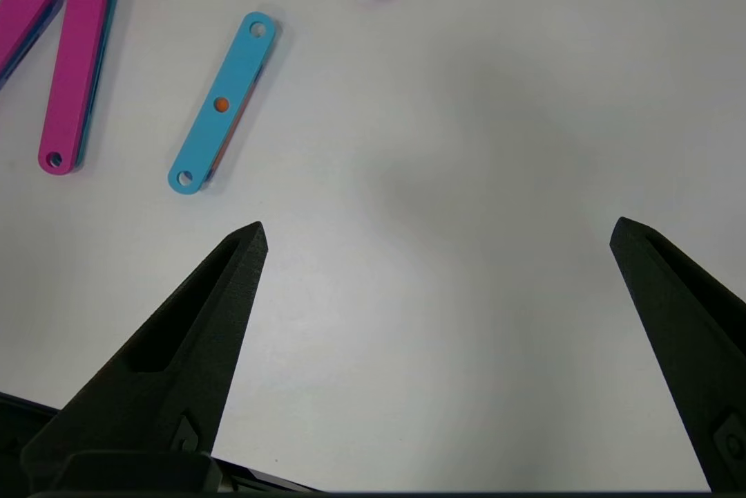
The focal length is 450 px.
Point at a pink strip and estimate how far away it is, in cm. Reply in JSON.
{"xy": [68, 66], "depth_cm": 26.6}
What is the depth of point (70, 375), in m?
0.294
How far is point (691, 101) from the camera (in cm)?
30.2
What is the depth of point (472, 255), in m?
0.302
